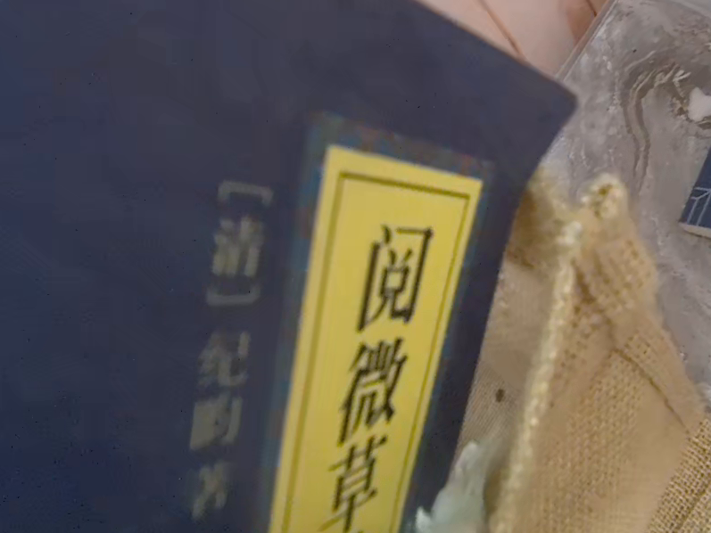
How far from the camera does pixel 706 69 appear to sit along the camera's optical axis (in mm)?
320

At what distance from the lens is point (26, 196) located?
50 mm

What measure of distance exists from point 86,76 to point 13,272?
15 mm

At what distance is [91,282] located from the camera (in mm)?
53

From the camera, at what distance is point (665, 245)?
300 millimetres

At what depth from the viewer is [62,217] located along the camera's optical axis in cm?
5.1

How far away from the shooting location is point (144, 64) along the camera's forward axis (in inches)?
2.04

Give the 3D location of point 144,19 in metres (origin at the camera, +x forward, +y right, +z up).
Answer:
(0.051, -0.015, 0.017)

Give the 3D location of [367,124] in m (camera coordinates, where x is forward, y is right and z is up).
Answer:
(0.062, 0.002, 0.013)

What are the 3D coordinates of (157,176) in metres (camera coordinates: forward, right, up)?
(0.054, -0.015, 0.007)

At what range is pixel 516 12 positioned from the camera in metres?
0.402

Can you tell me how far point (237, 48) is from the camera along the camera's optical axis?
54 mm

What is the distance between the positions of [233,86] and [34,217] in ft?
0.058

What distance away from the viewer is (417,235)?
70mm
